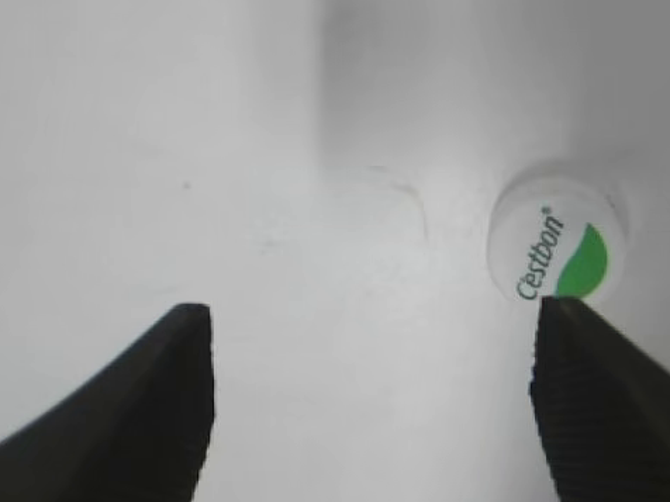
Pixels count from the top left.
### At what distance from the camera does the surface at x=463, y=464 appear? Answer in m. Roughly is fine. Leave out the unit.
0.19

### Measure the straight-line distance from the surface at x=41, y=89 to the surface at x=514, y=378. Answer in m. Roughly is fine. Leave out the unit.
0.14

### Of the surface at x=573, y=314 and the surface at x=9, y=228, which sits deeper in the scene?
surface at x=9, y=228

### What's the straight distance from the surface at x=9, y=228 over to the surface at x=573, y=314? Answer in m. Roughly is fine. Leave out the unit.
0.16

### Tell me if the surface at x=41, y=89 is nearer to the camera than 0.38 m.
yep

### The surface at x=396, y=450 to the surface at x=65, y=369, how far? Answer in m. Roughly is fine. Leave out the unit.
0.10

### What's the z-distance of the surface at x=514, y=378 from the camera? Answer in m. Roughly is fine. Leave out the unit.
0.18

